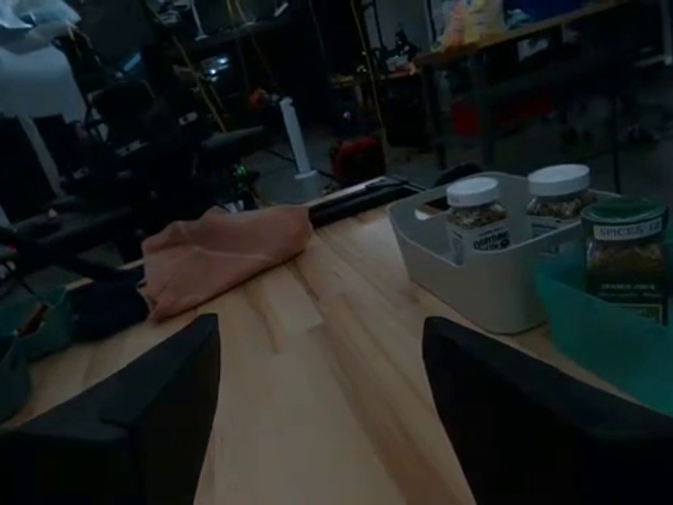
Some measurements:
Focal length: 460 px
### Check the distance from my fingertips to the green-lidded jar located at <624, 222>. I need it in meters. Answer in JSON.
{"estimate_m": 0.254}

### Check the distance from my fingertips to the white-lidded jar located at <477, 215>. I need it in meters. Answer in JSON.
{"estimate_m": 0.332}

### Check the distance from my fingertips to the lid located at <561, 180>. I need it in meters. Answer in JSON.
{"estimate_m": 0.333}

